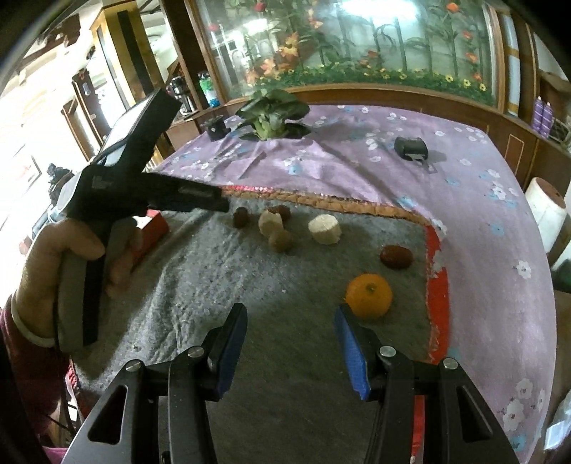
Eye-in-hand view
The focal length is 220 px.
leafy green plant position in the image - (x=271, y=114)
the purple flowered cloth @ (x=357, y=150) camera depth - 32.8cm
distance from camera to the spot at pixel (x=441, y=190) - 22.6cm
